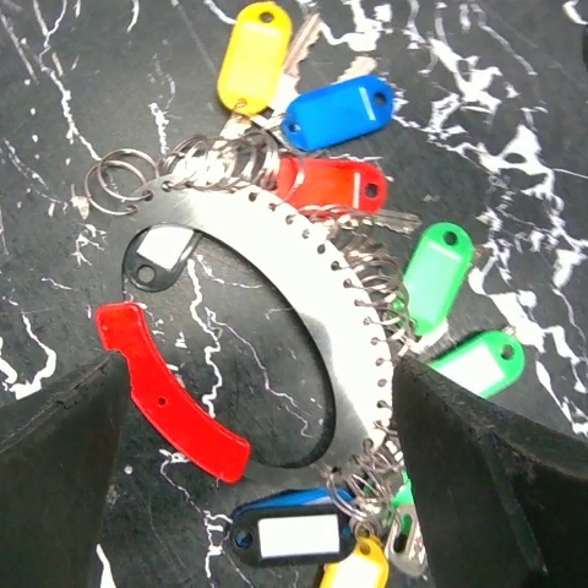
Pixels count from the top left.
Does moving the red segment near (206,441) a short way to the left in the image take it farther from the red key near (343,183)?
Answer: yes
After a horizontal flip of the picture, which one should I tell a viewer is the leftmost, the red segment or the red key near (343,183)?
Answer: the red key
A curtain is raised over the photo from its bottom edge. Which of the red segment or the red key near (343,183) gets covered first?
Answer: the red segment
